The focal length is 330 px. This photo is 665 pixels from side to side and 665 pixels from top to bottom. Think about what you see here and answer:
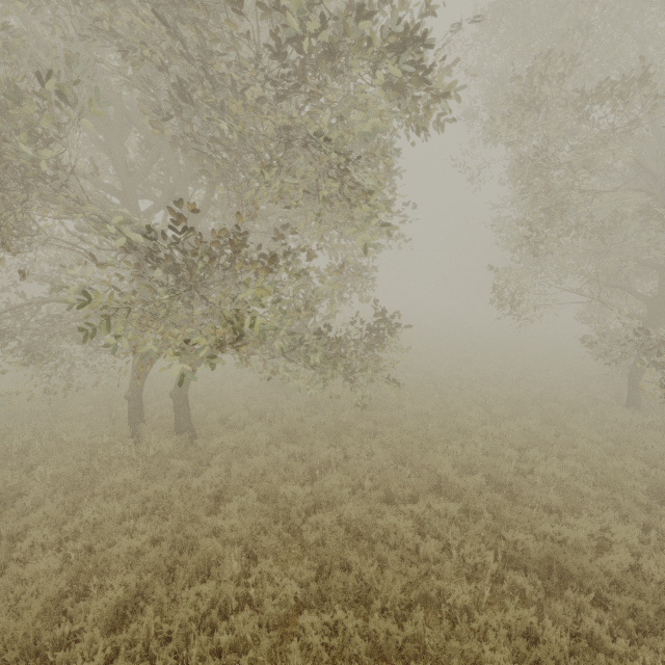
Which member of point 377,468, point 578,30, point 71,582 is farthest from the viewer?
point 578,30

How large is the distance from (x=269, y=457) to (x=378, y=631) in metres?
4.75

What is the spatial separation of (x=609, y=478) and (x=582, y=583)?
3.51m

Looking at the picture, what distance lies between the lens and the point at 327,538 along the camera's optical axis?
18.4 ft

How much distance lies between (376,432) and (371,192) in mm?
8025

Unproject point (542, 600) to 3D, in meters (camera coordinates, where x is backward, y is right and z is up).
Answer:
(-5.19, 3.28, -4.17)

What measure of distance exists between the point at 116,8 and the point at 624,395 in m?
20.3

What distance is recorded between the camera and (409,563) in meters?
5.51

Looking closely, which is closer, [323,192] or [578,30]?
[323,192]

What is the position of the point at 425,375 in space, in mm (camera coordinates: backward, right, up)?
(-15578, 4357, -2020)

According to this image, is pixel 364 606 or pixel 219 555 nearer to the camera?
pixel 364 606

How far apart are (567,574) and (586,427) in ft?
24.1

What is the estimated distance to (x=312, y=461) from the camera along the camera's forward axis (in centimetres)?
811

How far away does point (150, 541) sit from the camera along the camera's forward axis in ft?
19.6

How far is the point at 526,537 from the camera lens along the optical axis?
5.84 meters

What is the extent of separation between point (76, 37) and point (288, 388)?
1156cm

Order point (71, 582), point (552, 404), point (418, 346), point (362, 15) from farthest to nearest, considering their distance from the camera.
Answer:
1. point (418, 346)
2. point (552, 404)
3. point (71, 582)
4. point (362, 15)

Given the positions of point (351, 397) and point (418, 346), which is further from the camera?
point (418, 346)

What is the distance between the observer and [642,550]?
602 centimetres

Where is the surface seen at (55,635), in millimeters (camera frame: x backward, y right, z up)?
(-4367, -3637, -3978)

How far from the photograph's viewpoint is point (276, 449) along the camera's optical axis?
9.30m

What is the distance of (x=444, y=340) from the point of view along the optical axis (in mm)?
26188
